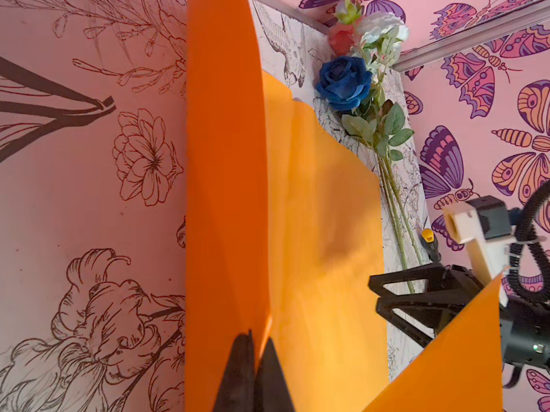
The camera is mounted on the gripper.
need distance the spot at (109,285) to the spot at (4,71)
Options: 50.3 cm | 20.2 cm | 31.9 cm | 12.8 cm
12.8 cm
Along the viewing direction, how far away is the spot at (121,382)?
Options: 20.3 cm | 9.4 cm
20.3 cm
What's the camera depth reading for the spot at (414,12)?
Options: 59.2 cm | 27.3 cm
59.2 cm
